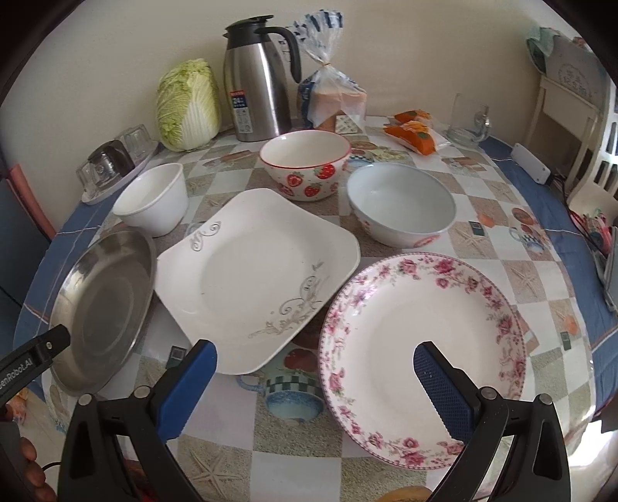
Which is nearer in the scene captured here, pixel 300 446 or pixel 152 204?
pixel 300 446

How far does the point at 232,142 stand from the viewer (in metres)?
0.445

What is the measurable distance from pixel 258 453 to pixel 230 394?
0.054 m

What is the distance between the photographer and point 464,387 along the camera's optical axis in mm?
64

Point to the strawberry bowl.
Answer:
(305, 164)

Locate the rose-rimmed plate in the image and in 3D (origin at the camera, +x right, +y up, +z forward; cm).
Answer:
[383,351], at (5.6, -6.4, 17.9)

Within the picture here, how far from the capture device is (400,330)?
7.38 inches

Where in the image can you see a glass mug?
(469, 120)

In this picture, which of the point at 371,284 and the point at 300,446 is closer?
the point at 300,446

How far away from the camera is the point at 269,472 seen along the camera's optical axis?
0.129 meters

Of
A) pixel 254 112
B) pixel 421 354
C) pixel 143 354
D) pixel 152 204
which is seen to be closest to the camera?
pixel 421 354

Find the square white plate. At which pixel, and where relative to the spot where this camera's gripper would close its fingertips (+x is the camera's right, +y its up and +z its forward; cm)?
(257, 278), offset (-5.5, 3.0, 9.6)

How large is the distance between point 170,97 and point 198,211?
28.1 centimetres

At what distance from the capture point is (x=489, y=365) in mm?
156

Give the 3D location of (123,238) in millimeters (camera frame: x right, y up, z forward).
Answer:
(-266, 48, 253)

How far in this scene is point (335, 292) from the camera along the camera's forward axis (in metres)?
0.205

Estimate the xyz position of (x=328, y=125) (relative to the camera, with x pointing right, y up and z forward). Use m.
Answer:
(0.028, 0.282, 0.393)

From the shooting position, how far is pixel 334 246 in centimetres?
21.8

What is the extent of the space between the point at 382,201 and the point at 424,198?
5.0 centimetres

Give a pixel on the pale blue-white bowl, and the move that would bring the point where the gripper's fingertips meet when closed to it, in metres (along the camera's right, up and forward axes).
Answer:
[402, 203], offset (0.101, 0.116, 0.122)

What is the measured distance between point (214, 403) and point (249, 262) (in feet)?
0.460

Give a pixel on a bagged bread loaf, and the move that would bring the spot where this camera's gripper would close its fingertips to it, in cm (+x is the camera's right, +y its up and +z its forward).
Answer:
(332, 100), offset (3.3, 34.1, 21.2)

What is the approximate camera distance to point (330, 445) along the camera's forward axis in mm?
141
